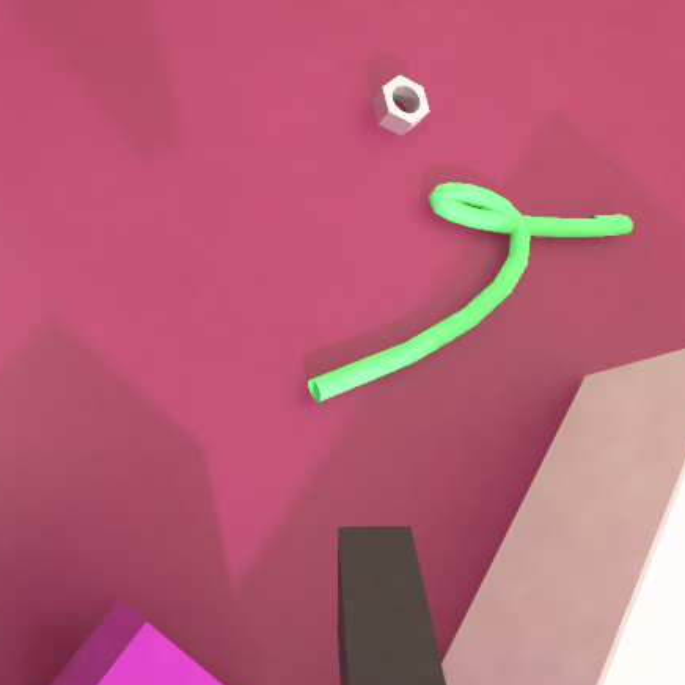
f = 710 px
Compared with the fingertips, the nut at pixel (x=409, y=101) sits off to the side by 62 mm right.
To center on the surface at (x=541, y=316), the arm must translate right.
Only counting the approach direction, the nut at pixel (x=409, y=101) is forward of the fingertip plane by 163 mm.
Measured in the wrist cam image, the nut at pixel (x=409, y=101)'s vertical distance from the end effector's aim line is 66 mm up.
In the pointing direction, the distance still to close between the jaws and the surface at (x=200, y=431) is 75 mm.
In the wrist view, the vertical jog that puts the tool tip in line with the surface at (x=162, y=44) is 84 mm up.
Depth-wise, along the approach, the surface at (x=162, y=44) lies in front of the fingers by 143 mm.
